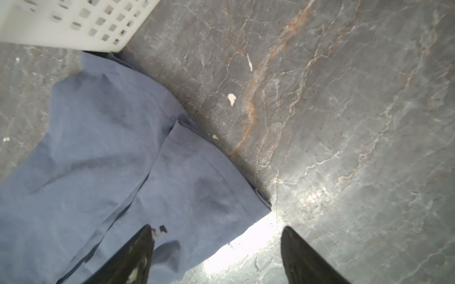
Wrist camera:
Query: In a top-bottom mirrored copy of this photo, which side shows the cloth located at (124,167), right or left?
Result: left
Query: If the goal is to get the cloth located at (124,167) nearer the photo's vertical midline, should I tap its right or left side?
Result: left
